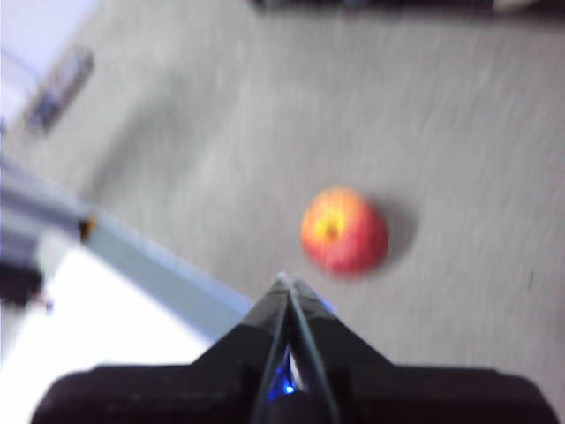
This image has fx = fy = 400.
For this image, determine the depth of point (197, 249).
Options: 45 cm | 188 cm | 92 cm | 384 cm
45 cm
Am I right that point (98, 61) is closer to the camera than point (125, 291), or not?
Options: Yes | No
No
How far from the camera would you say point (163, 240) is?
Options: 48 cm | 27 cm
48 cm
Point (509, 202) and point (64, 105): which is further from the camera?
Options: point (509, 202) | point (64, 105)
point (64, 105)
